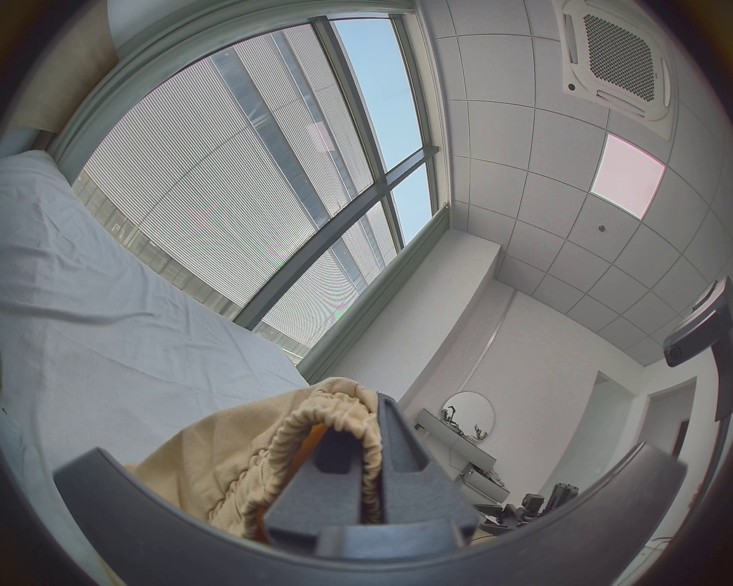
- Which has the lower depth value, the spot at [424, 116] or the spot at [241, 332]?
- the spot at [241, 332]
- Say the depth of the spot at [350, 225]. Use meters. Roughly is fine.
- 1.5 meters
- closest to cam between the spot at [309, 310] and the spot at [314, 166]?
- the spot at [314, 166]
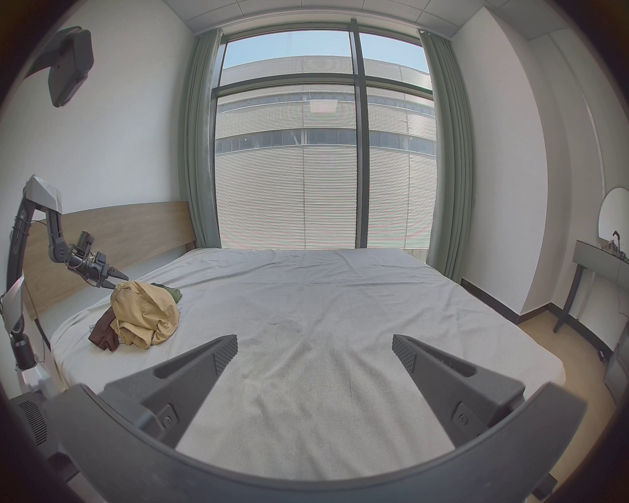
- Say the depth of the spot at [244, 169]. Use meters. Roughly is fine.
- 1.4 meters
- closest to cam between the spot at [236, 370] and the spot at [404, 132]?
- the spot at [236, 370]
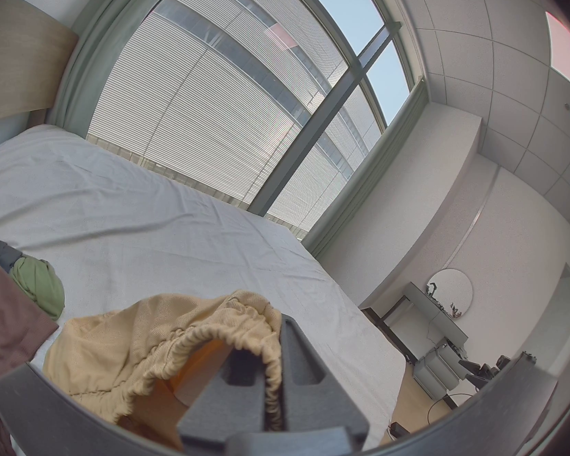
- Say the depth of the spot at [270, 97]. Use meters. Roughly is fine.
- 1.1 meters
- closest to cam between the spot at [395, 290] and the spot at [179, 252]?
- the spot at [179, 252]
